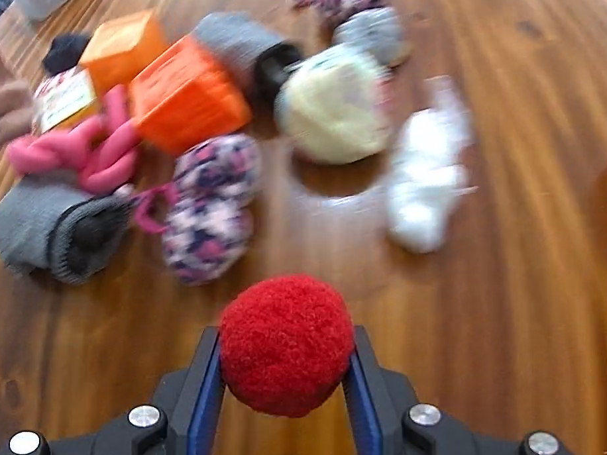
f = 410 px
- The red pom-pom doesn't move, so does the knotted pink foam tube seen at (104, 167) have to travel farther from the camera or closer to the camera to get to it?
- Closer.
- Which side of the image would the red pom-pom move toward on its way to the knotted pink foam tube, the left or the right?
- Left.
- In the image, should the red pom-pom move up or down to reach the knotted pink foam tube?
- Up.
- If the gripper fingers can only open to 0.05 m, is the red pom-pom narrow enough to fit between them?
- Yes.
